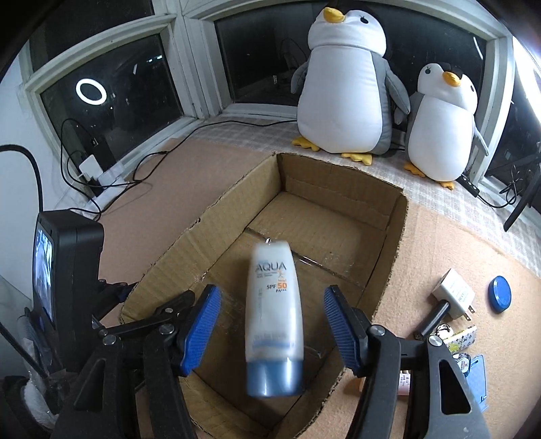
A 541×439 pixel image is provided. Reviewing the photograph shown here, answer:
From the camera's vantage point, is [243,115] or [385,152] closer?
[385,152]

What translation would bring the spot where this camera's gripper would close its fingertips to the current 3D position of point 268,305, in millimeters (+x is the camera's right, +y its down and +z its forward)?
(-4, 20, 33)

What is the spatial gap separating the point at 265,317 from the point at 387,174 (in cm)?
29.3

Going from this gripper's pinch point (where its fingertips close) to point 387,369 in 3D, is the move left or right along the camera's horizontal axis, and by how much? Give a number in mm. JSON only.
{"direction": "right", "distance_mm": 37}

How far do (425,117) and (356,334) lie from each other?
12.98 inches

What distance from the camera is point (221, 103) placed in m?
0.519

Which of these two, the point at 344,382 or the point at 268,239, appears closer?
the point at 344,382

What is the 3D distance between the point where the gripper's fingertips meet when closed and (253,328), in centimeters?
4.5

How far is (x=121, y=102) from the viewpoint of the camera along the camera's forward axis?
345 mm

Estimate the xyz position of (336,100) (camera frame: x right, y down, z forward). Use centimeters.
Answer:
(9.8, -20.4, 25.9)

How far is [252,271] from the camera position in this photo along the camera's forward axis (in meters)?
0.194

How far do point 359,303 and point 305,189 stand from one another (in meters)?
0.155

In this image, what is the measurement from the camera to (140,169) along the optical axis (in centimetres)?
41.1

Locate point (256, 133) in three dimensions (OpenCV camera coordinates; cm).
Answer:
(-3.4, -22.3, 42.2)

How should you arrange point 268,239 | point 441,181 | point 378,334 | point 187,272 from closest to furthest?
point 378,334 < point 187,272 < point 268,239 < point 441,181

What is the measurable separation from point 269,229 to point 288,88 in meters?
0.401

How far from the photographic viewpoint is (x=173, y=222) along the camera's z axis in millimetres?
284

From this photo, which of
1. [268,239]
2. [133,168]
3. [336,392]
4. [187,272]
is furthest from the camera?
[133,168]

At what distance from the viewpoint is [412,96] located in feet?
0.756

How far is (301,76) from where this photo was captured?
0.300 m

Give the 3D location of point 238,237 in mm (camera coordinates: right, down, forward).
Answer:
(-40, 3, 247)

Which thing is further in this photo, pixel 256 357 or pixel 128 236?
pixel 128 236

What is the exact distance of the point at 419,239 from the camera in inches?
8.48

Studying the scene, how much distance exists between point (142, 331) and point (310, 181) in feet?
0.779

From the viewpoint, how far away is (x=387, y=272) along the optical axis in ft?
0.452

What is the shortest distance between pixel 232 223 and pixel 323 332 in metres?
0.149

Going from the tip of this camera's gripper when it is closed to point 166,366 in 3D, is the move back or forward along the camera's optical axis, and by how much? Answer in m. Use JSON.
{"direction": "back", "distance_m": 0.076}
